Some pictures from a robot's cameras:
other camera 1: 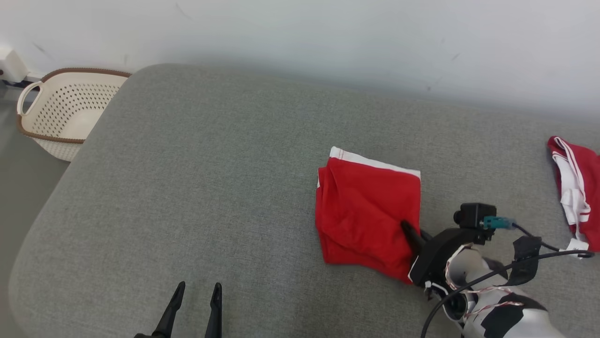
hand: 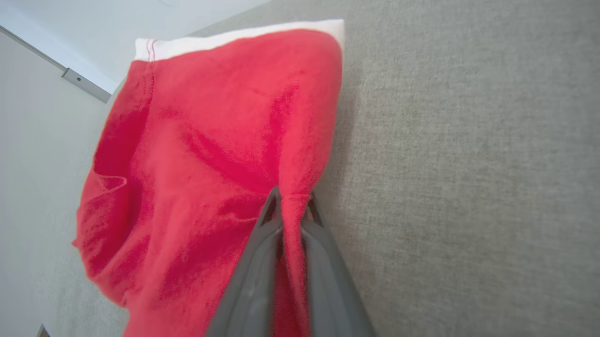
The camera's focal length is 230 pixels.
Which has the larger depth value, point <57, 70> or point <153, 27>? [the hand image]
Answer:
point <57, 70>
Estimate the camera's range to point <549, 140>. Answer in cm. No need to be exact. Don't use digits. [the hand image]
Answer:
seven centimetres
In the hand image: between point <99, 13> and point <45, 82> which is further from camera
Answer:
point <45, 82>
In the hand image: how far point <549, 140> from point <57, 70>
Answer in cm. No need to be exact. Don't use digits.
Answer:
one hundred seventeen centimetres
